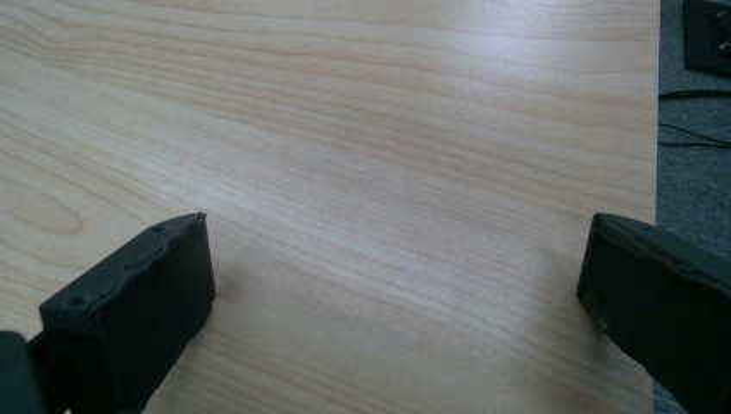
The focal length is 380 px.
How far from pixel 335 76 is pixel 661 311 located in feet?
0.364

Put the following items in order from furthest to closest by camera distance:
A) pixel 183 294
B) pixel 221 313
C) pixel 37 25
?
pixel 37 25 → pixel 221 313 → pixel 183 294

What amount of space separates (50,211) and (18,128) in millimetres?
37

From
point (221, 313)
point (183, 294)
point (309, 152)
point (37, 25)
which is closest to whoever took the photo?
point (183, 294)

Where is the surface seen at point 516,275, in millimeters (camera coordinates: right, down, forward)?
(41, 18, 101)

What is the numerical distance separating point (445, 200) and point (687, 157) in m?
1.028

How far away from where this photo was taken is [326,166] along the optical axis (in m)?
0.115

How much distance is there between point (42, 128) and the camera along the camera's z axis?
12.3 cm

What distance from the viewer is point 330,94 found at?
12.8cm

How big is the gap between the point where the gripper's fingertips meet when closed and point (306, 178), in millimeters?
31

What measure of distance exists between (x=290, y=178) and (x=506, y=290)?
0.069 meters

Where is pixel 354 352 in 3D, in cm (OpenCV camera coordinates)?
(-0.3, 3.6, 9.3)

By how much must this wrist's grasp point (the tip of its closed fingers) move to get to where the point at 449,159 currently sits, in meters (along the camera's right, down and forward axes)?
(0.017, -0.021, 0.004)

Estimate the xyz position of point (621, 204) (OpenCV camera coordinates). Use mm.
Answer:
(75, -1, 109)

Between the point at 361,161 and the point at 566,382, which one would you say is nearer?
the point at 566,382

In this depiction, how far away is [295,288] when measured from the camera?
0.100 m

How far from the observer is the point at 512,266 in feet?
0.333

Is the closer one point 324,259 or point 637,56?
point 324,259

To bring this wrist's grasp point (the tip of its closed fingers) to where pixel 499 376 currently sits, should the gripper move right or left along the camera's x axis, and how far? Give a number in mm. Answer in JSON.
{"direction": "right", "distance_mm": 24}

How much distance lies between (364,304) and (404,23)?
0.106 m

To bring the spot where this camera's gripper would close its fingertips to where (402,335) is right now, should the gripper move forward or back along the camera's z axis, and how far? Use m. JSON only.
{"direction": "back", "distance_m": 0.018}

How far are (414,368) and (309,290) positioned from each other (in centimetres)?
3.3

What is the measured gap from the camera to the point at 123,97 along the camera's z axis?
0.128 metres

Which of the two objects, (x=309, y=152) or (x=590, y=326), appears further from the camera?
(x=309, y=152)

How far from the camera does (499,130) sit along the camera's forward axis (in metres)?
0.121

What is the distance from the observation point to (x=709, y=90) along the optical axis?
0.919 metres

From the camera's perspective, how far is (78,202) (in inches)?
4.37
